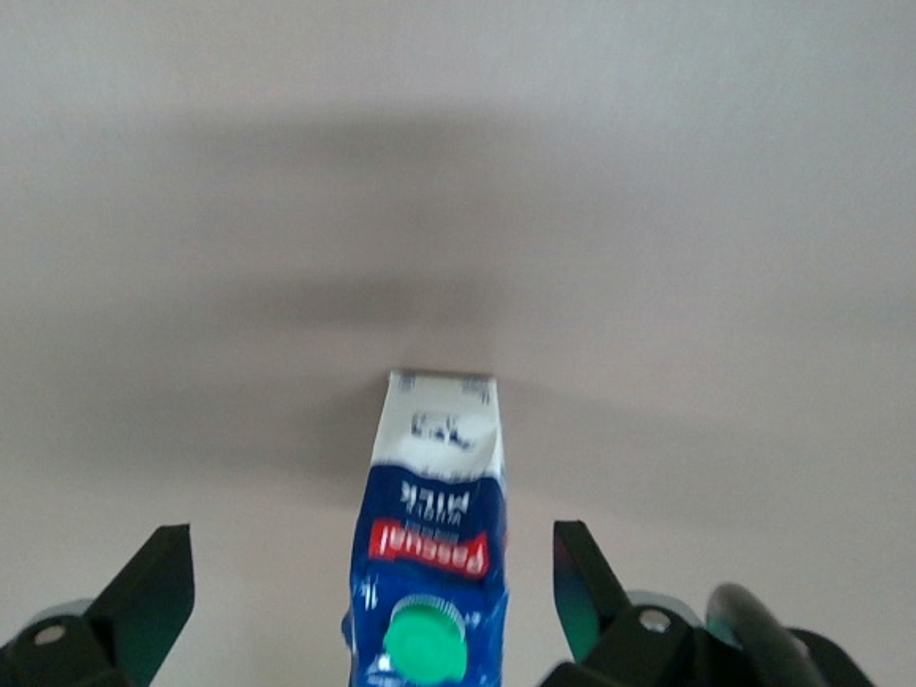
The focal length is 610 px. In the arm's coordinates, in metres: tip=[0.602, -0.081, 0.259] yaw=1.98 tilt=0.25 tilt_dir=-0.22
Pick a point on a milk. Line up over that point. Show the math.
Milk: pixel (432, 553)
Where the gripper would land: (450, 277)
Gap right in the picture ~ 0.006 m (as if seen from straight overhead; perspective puts the point's pixel left of the landing spot)
Gap up in the picture ~ -0.082 m
Picture right, in the arm's axes = (cos(yaw), sin(yaw)) = (cos(1.98), sin(1.98)) = (-0.398, 0.917)
Picture up, in the arm's axes = (-sin(yaw), cos(yaw)) = (-0.917, -0.398)
Move = gap right * picture right + gap up * picture up = 0.006 * (-0.398, 0.917) + (-0.082) * (-0.917, -0.398) = (0.073, 0.038) m
New position = tip + move = (0.602, -0.081) + (0.073, 0.038) = (0.675, -0.043) m
Distance to move = sqrt(0.073**2 + 0.038**2) = 0.082 m
Already lined up (within 0.02 m)? 0.082 >= 0.02, so no
